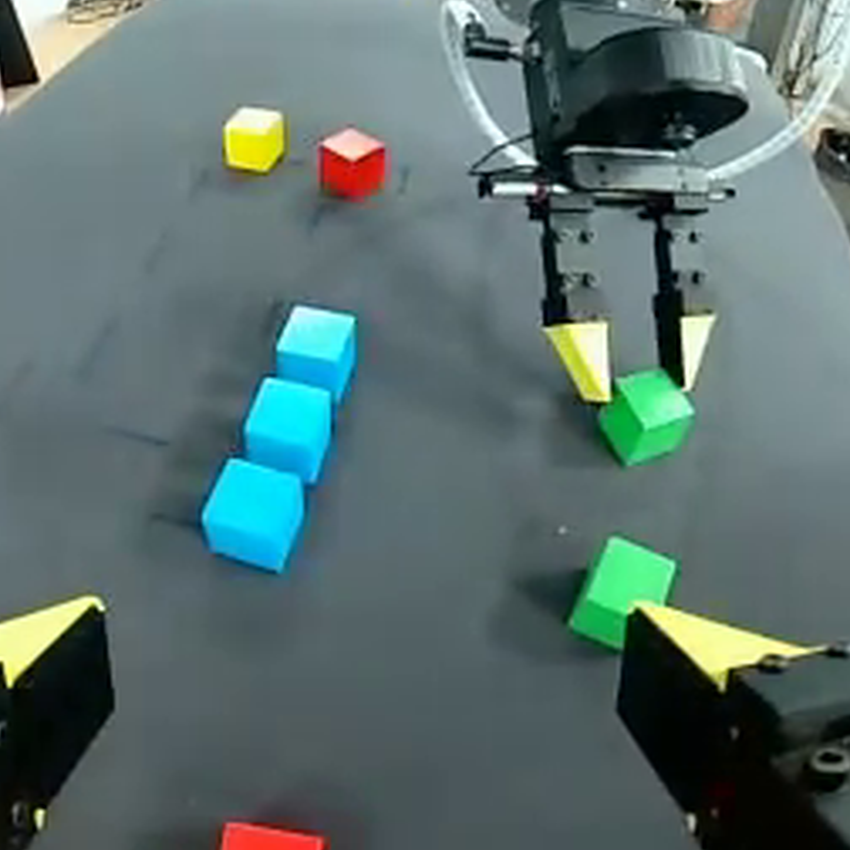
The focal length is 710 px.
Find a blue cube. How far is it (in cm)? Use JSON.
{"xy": [258, 504], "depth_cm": 26.4}
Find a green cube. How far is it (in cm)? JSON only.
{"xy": [625, 575], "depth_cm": 24.5}
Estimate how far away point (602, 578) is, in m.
0.245
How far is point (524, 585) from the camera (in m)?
0.274
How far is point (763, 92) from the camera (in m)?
0.614
